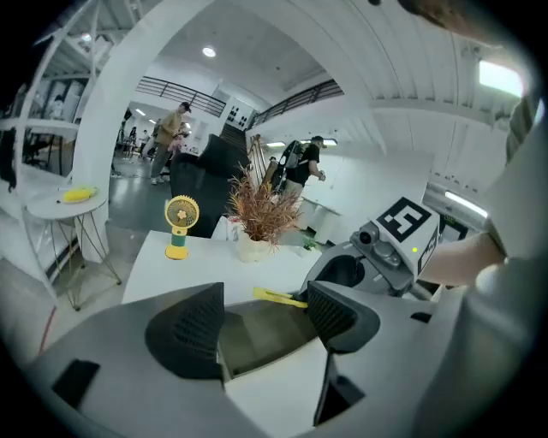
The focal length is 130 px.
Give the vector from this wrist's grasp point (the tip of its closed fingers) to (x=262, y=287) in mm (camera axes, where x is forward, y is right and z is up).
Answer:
(206, -31, -125)

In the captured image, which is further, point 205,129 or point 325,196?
point 205,129

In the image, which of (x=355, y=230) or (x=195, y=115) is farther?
(x=195, y=115)

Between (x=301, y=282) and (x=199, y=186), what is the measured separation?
0.58 meters

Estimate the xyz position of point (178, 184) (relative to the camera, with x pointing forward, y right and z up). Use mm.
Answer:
(455, -377, 141)

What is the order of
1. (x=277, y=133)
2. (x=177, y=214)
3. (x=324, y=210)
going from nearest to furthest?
(x=177, y=214) < (x=324, y=210) < (x=277, y=133)

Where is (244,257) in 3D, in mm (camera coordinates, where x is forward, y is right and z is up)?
(378, -80, -118)

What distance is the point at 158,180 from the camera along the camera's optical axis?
2.21 metres

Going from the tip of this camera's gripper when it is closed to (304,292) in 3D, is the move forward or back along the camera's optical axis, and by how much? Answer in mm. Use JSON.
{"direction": "forward", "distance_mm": 41}

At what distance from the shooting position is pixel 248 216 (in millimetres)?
317

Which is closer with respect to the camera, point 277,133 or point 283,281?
point 283,281

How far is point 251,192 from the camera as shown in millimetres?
322

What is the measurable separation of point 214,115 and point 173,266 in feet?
20.62

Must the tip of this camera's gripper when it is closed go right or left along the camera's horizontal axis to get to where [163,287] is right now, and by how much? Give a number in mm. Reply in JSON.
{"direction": "left", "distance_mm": 220}

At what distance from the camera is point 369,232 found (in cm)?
14.2

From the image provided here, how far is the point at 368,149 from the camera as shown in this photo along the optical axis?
89.39 inches

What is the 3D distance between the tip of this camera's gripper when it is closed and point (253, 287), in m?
0.23

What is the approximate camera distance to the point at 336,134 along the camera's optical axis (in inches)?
102.81

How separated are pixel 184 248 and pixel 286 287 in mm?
302

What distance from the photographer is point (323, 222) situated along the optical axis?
2.59 m

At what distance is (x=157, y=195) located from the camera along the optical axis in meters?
1.75

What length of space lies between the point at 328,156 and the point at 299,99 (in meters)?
1.75

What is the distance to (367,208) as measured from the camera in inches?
86.30

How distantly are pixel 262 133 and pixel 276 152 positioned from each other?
885 millimetres

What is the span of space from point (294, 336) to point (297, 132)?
13.714 feet

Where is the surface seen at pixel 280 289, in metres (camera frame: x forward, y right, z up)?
(0.328, 0.025, -0.194)

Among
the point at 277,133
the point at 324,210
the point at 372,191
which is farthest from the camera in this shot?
the point at 277,133
